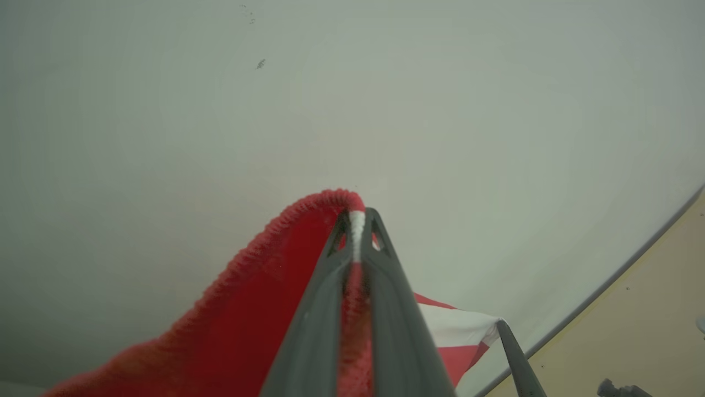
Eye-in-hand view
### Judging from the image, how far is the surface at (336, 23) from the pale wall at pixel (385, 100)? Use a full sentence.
The straight-line distance between the surface at (336, 23) and the pale wall at pixel (385, 100) is 84 millimeters.

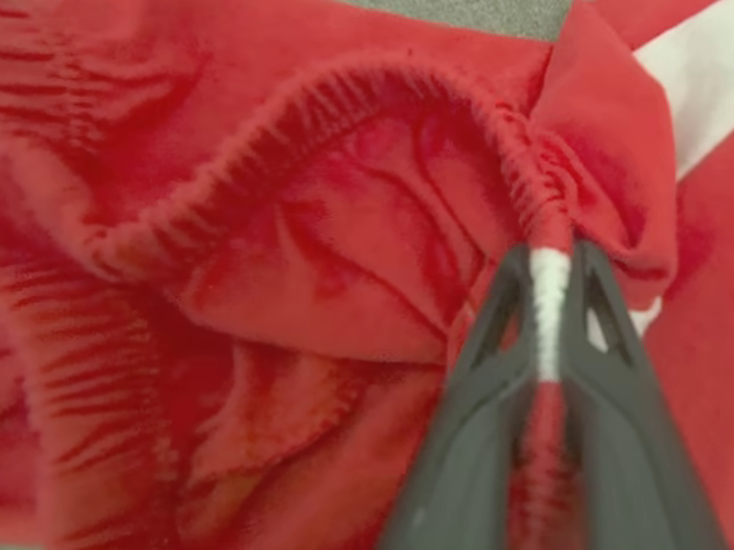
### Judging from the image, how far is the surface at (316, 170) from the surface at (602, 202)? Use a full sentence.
The straight-line distance between the surface at (316, 170) and the surface at (602, 202) is 51 millimeters.

